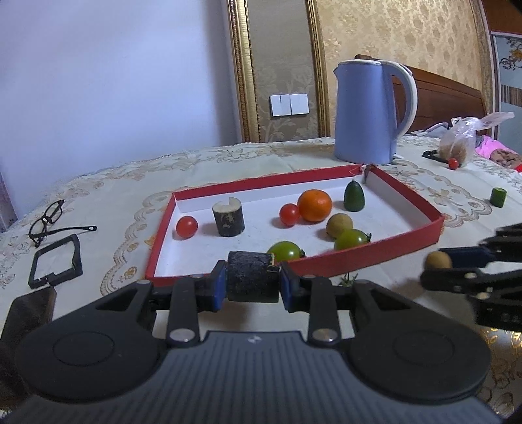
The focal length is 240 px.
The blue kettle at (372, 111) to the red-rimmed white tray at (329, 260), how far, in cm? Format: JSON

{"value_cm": 39.0}

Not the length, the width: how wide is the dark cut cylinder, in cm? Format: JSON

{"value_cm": 3.3}

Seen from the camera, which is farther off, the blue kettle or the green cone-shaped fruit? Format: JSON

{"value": "blue kettle"}

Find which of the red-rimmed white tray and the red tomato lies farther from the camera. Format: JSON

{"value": "red tomato"}

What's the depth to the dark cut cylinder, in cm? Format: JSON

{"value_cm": 27.5}

